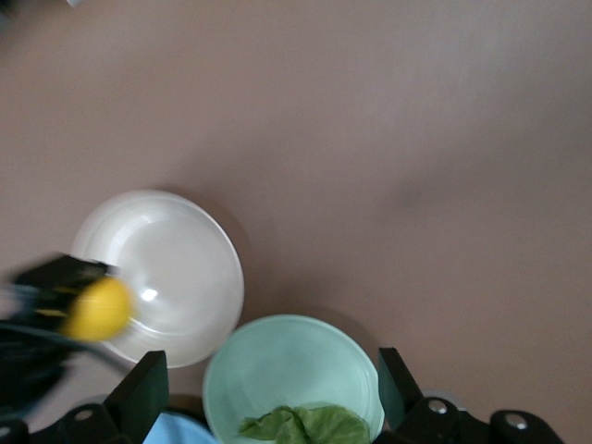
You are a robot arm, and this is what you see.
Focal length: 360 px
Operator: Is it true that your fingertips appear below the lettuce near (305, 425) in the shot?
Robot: no
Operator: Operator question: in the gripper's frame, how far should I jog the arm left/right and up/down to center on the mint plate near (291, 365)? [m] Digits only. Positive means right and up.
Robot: 0.006, -0.125
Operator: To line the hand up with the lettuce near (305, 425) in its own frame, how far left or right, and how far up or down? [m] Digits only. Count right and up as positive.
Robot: 0.021, -0.190
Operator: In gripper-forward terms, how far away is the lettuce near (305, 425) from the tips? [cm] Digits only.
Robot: 20.9
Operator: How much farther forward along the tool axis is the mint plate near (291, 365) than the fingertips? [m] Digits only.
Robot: 0.221
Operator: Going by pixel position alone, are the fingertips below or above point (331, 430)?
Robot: above
